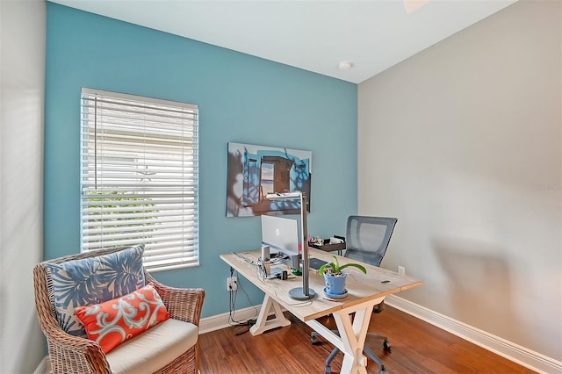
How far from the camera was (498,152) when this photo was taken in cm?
220

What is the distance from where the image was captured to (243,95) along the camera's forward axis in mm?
2752

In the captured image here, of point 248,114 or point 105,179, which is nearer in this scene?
point 105,179

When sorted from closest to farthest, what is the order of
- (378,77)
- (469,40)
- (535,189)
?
(535,189), (469,40), (378,77)

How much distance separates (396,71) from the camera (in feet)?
10.0

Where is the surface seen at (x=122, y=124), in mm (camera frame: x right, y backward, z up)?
(-1300, -2221, 515)

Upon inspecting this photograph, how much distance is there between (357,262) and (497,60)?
2.02m

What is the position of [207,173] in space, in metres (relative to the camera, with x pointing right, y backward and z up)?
(-0.69, -2.55, 0.13)

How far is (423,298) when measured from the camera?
2748mm

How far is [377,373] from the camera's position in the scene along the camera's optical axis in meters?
1.89

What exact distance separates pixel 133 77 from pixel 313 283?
218 cm

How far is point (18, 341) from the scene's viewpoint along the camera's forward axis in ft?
4.99

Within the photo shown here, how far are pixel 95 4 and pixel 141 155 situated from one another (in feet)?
3.82

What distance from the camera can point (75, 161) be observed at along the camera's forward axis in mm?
2057

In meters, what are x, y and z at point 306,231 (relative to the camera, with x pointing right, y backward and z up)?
(0.14, -1.51, -0.25)

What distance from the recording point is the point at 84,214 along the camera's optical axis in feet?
6.79

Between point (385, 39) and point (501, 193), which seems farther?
point (385, 39)

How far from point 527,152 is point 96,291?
3.09m

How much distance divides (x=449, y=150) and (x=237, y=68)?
2201 mm

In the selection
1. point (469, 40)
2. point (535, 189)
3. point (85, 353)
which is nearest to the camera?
point (85, 353)

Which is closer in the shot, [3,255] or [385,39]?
[3,255]

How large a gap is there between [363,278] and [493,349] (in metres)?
1.33

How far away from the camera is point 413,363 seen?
2.03m
